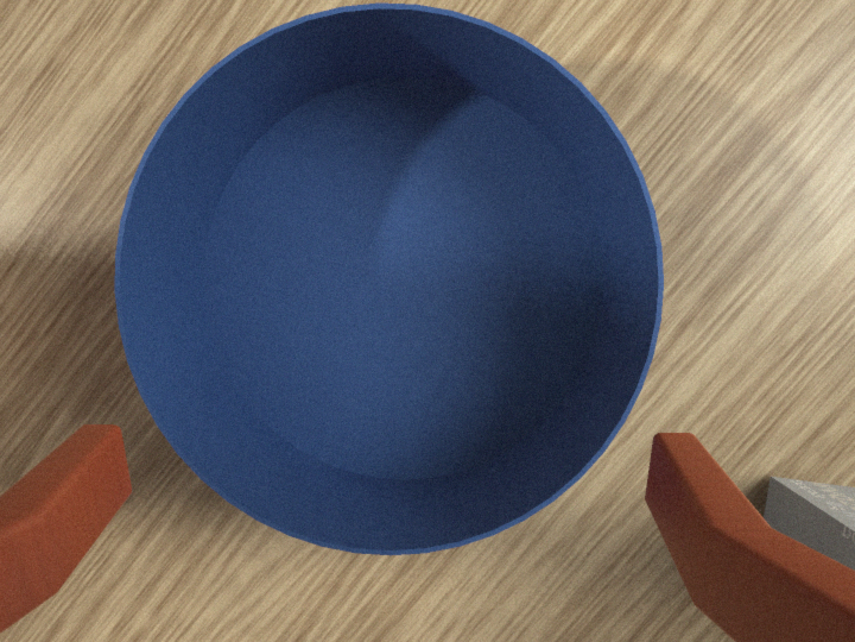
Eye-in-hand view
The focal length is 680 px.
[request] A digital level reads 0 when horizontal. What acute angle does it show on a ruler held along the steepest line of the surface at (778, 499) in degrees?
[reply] 90
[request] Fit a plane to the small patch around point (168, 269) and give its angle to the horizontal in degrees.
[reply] 88
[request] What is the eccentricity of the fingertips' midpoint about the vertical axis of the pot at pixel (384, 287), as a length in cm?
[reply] 2.6
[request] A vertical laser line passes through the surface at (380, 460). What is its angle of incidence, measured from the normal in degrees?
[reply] 0
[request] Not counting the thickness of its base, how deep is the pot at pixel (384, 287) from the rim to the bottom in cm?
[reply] 4.9
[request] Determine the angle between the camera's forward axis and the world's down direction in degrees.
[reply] 5
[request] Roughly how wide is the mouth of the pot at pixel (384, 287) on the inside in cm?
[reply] 12.4
